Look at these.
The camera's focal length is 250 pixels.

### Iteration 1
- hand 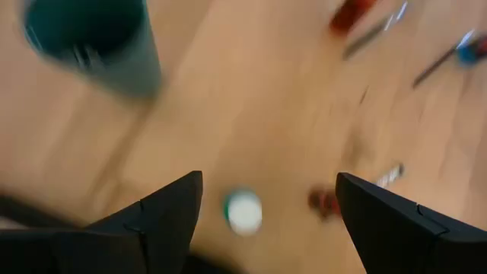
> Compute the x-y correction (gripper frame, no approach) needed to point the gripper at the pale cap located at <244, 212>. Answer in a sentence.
Aiming the tool tip at the pale cap located at <244, 212> without moving forward requires 1.2 centimetres left and 6.3 centimetres down.
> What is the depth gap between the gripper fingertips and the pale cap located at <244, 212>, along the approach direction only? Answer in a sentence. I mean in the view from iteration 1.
Looking down the gripper's axis, the fingertips are behind the pale cap located at <244, 212> by 6.4 centimetres.

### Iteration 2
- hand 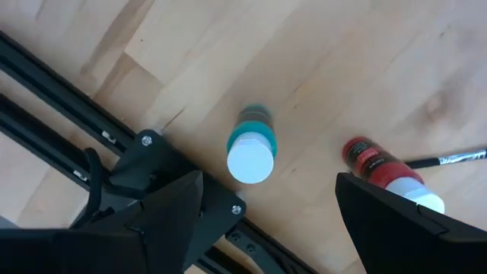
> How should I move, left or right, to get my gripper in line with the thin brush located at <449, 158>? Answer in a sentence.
The thin brush located at <449, 158> is positioned to the gripper's right.
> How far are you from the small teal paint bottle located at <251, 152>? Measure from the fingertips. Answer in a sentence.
The small teal paint bottle located at <251, 152> sits 3.5 centimetres from the gripper's fingertips.
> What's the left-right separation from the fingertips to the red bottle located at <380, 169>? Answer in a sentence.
The sideways correction needed to align the end effector with the red bottle located at <380, 169> is 8.8 centimetres right.

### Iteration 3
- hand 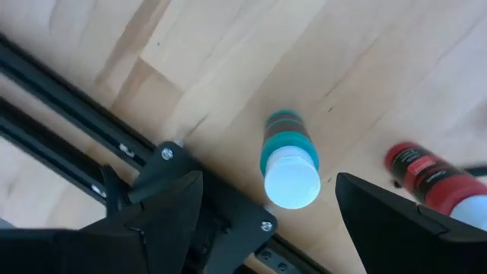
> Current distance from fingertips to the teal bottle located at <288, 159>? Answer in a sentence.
Measured from the fingertips, the teal bottle located at <288, 159> is 1.7 centimetres away.
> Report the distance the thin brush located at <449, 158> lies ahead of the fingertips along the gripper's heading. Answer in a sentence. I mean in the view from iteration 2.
For the fingertips to be even with the thin brush located at <449, 158>, the arm must advance 11.9 centimetres.
